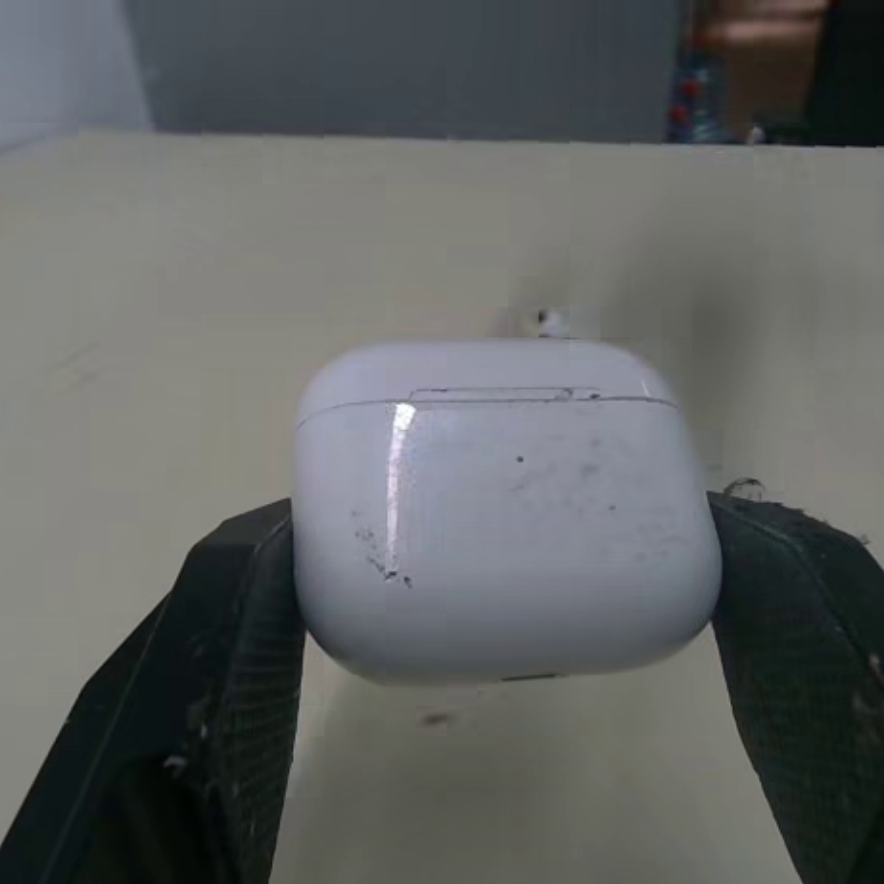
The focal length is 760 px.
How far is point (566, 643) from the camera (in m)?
0.081
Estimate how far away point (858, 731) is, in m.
0.063
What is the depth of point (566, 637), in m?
0.080
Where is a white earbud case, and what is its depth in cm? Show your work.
Location: (505, 509)
Endpoints: (292, 520), (705, 500)
Apparent size = √((705 - 292)² + (520 - 500)²) = 413 px
Physical size ≈ 4.7 cm
Distance from the camera = focal length · physical size / apparent size = 760 · 4.7 / 413 = 8.6 cm
